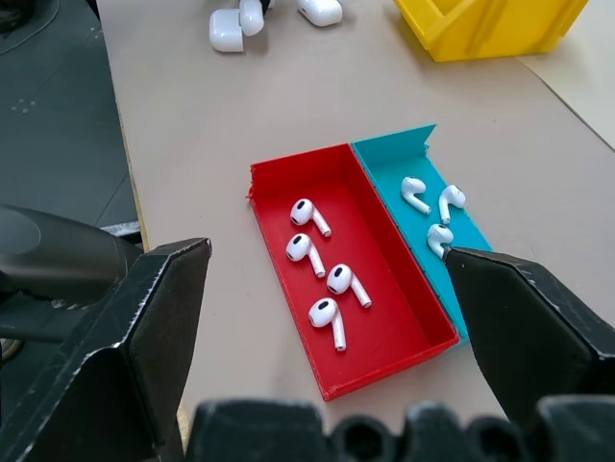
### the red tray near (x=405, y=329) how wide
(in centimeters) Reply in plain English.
The breadth of the red tray near (x=405, y=329) is about 7.8 cm.

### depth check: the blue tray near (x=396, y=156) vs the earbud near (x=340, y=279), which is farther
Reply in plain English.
Depth comparison of the blue tray near (x=396, y=156) and the earbud near (x=340, y=279): the farther is the blue tray.

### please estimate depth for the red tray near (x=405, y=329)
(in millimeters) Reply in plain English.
The red tray near (x=405, y=329) sits 223 mm from the camera.

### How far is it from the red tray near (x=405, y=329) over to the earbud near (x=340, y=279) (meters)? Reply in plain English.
The vector from the red tray near (x=405, y=329) to the earbud near (x=340, y=279) has a length of 0.047 m.

